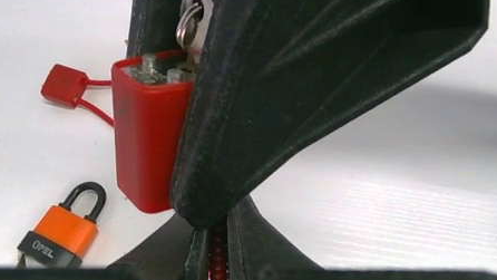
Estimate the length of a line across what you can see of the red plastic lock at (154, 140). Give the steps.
Real span ≈ 2.9 cm
Edge pixels: (152, 78), (158, 211)
Span in the image = √((158 - 152)² + (211 - 78)²) = 133 px
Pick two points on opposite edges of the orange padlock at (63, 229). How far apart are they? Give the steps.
Real span ≈ 4.3 cm
Edge pixels: (46, 213), (87, 250)
Span in the image = √((87 - 46)² + (250 - 213)²) = 55 px
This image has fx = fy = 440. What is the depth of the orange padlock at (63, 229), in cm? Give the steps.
Distance = focal length × real span / span in the image = 440 × 4.3 / 55 = 34.4 cm
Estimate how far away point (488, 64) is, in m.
0.38
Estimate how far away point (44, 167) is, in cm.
37.4
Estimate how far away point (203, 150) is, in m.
0.08
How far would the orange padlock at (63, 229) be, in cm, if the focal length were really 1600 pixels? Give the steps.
Distance = focal length × real span / span in the image = 1600 × 4.3 / 55 = 125.1 cm
